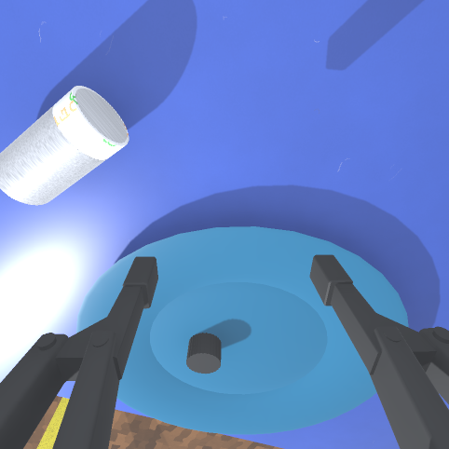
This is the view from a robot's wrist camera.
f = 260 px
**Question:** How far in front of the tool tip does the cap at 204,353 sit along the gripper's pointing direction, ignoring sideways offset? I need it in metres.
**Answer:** 0.044

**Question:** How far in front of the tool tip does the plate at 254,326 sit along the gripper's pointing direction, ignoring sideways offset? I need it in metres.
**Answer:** 0.059

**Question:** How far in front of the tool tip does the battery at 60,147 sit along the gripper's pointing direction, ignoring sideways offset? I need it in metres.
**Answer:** 0.025

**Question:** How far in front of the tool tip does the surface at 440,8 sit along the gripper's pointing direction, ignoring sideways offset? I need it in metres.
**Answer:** 0.046

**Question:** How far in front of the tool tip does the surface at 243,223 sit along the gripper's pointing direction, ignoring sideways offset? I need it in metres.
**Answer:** 0.057

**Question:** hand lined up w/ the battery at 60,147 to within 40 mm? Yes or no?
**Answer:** No.

